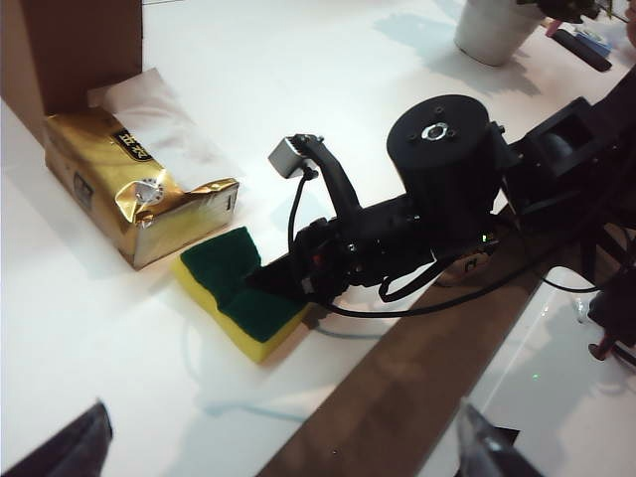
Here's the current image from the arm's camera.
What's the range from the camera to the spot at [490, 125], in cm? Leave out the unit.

26.3

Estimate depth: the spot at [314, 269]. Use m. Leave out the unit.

0.319

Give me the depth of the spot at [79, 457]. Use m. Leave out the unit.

0.085

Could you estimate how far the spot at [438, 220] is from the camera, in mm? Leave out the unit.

291

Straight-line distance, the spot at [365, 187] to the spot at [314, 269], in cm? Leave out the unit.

23.5

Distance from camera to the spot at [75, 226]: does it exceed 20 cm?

yep

